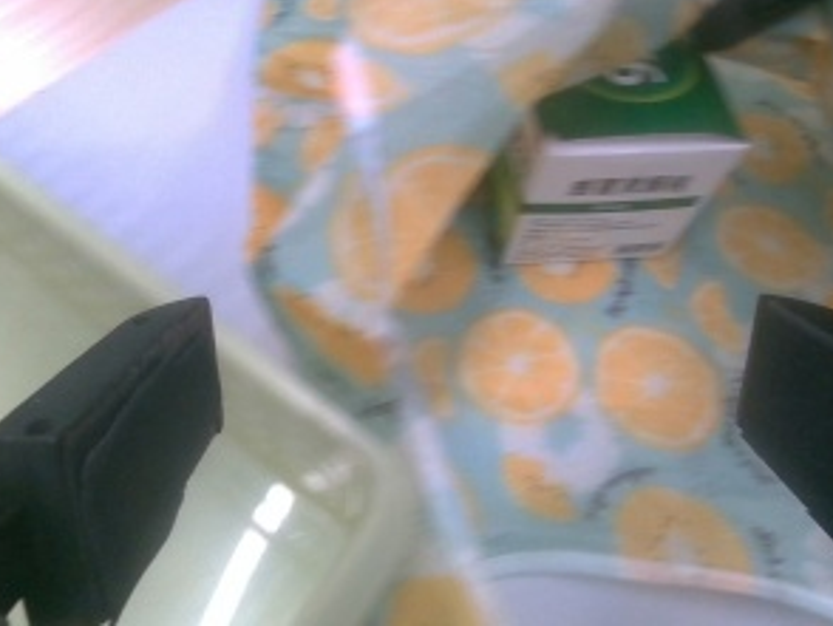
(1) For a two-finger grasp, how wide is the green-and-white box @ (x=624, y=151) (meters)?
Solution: 0.089
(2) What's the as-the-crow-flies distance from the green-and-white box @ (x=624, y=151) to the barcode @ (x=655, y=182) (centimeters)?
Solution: 2.5
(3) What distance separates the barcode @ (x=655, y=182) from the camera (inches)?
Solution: 8.8
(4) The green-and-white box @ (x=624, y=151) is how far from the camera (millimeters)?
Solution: 207
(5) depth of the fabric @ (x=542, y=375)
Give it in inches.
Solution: 9.5
